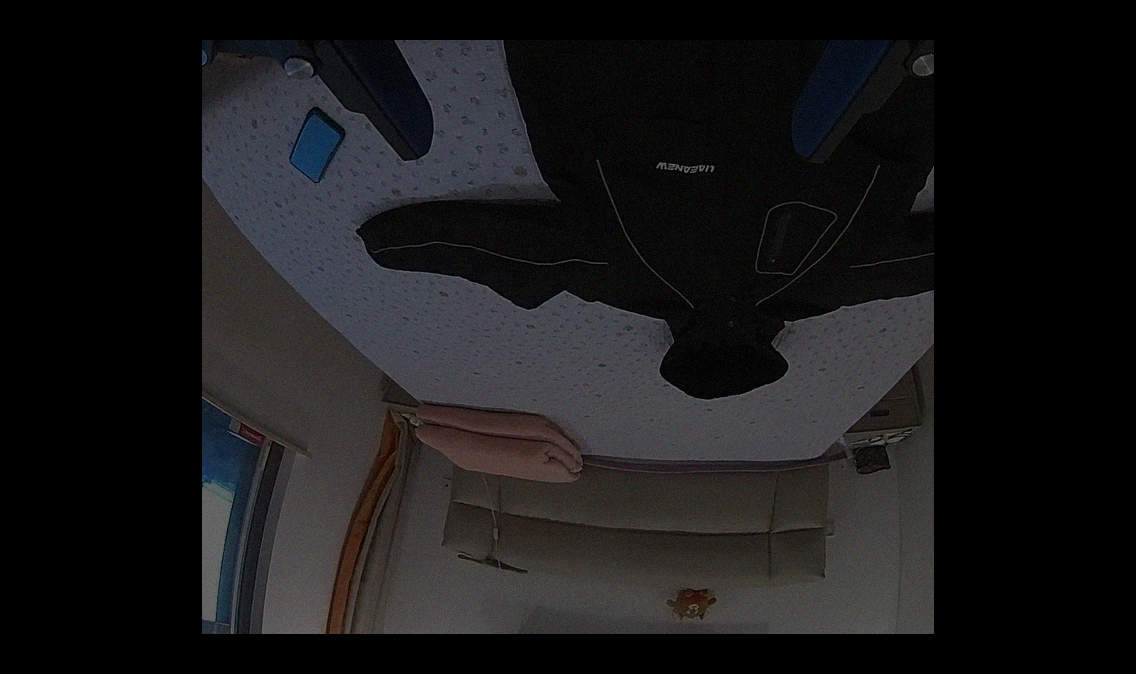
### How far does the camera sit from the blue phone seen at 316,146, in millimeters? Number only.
596

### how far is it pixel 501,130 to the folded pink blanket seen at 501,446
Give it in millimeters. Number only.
1344

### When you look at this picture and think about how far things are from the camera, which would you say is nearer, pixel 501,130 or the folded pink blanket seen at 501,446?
pixel 501,130

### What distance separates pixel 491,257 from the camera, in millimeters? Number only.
767

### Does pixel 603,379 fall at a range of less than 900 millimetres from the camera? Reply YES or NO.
NO

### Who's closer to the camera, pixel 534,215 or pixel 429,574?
pixel 534,215

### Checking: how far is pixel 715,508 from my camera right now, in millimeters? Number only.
1853

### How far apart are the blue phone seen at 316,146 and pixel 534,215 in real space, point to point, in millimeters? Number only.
423

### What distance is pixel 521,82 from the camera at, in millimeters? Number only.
445

